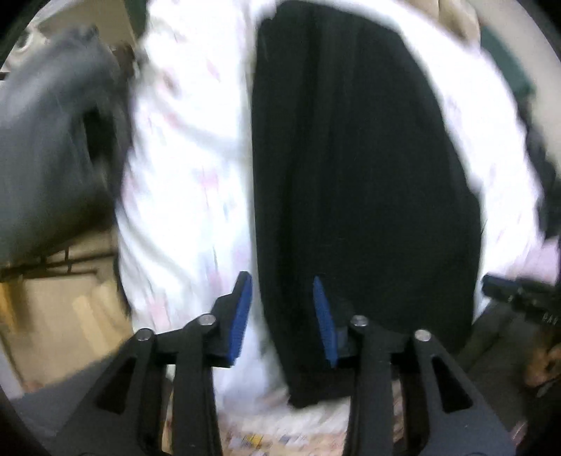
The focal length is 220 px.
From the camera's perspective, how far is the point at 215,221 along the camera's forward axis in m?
0.178

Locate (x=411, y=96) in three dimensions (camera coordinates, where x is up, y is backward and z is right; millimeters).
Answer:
(159, -190, 158)

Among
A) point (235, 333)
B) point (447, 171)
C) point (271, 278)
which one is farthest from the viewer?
point (447, 171)

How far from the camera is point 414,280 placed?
0.559ft

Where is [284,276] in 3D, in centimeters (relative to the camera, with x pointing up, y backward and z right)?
(-3.6, -15.6, 0.2)

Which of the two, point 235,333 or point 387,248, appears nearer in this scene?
point 235,333

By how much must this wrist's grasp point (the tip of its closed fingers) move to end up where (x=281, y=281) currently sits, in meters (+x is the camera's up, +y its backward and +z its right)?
(-0.004, -0.025, 0.000)

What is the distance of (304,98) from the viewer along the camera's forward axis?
16.4 centimetres

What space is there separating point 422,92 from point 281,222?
0.255 metres

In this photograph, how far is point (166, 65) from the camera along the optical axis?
0.554ft

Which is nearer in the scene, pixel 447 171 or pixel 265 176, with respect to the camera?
pixel 265 176

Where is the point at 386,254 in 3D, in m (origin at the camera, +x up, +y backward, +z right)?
(-0.023, -0.169, 0.091)

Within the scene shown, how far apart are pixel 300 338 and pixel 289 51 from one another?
0.873 ft

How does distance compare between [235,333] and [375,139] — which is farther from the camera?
[375,139]

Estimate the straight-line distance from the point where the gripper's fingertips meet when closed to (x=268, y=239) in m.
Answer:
0.039

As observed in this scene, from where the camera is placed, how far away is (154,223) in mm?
165

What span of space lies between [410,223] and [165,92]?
277mm

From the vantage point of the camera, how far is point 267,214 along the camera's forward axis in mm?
159

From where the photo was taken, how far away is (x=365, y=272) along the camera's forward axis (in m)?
0.164

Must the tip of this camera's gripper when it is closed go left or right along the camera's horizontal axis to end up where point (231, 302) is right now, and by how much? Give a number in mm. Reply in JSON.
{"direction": "left", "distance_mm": 20}

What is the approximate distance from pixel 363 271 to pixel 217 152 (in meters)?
0.162

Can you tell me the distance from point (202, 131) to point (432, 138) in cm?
25.2

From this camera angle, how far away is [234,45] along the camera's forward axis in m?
0.194

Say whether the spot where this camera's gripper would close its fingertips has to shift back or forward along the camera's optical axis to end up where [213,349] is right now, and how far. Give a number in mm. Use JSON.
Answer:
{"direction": "back", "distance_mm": 69}

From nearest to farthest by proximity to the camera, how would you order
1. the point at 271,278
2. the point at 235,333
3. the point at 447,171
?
the point at 235,333 → the point at 271,278 → the point at 447,171

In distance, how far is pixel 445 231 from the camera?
7.28 inches

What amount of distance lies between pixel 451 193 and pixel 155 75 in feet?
1.191
